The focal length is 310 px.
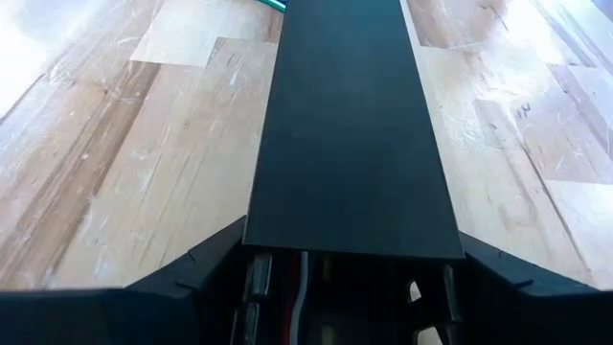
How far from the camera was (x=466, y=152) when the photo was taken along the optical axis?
5.96 inches

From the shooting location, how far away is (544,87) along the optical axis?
0.189m

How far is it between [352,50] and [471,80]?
11.1 centimetres

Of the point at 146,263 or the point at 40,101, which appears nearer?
the point at 146,263

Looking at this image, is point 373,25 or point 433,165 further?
point 373,25

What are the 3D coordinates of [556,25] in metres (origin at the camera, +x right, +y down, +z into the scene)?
(0.191, -0.116, 0.237)

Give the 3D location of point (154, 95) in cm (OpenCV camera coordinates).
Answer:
(-7.8, -4.0, 15.5)

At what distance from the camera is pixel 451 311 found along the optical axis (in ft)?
0.240

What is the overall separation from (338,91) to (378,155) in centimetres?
2.7

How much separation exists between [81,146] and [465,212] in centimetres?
16.8

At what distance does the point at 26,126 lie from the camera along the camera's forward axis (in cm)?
13.7

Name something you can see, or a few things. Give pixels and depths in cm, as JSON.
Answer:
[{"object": "strip", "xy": [354, 125], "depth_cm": 9.1}]

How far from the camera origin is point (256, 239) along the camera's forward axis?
6.9cm

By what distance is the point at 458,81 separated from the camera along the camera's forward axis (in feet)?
0.602

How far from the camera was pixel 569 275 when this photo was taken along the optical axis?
4.69 inches

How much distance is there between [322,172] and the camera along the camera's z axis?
0.081m

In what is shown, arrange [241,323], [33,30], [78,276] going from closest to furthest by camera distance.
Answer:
[241,323] → [78,276] → [33,30]
